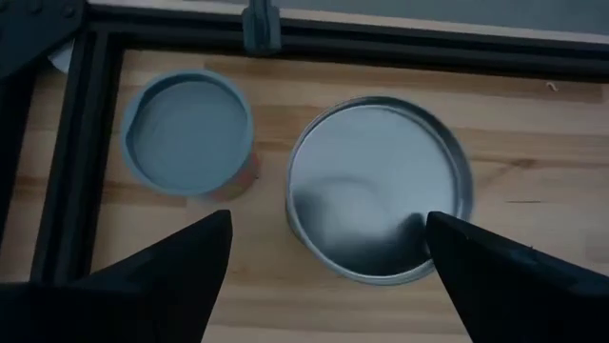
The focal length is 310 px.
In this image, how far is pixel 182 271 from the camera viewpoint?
0.233 ft

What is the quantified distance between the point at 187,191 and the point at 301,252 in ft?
0.282

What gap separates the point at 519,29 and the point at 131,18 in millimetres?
273

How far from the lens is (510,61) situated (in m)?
0.216

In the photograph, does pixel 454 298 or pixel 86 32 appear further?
pixel 86 32

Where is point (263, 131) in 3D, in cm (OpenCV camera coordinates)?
(-3.0, -2.9, 21.0)

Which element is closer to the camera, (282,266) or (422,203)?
(422,203)

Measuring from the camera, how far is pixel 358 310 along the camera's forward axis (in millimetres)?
194

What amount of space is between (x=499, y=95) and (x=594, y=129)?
74 mm

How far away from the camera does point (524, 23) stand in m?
0.228

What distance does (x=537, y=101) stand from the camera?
22.5cm

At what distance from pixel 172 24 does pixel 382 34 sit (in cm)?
14.1

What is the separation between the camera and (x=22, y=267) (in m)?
0.188

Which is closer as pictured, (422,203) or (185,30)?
(422,203)

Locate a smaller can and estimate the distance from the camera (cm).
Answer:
[188,133], 15.7 cm

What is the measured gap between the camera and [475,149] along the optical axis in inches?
8.52

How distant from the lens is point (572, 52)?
8.60 inches

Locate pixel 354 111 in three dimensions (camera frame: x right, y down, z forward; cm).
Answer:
(1.8, -2.3, 11.5)
